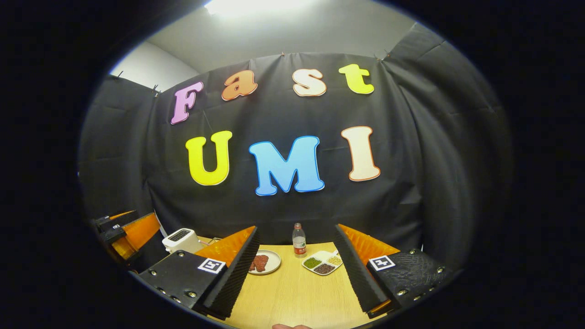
### Is the tray at [325, 262] more than 300 mm from where the picture was taken?
A) No B) Yes
B

### the toaster at [182, 240] further from lens than the spot at pixel [367, 87]
A) No B) Yes
A

### What distance separates the bottle at [299, 241] from the camera?
A) 334 mm B) 1050 mm C) 592 mm
C

### The spot at pixel [391, 179] — depth?
A) 182 mm B) 643 mm C) 96 mm D) 342 mm
B

### How far is the spot at pixel [266, 236] from me, looking through this camera?
A) 748 mm B) 1486 mm
A

### camera to the spot at pixel [281, 193] distance pls
A) 730 mm B) 1543 mm C) 1061 mm D) 502 mm
A

### Distance of the spot at pixel [311, 241] from the lens?
A) 719 mm B) 1302 mm
A

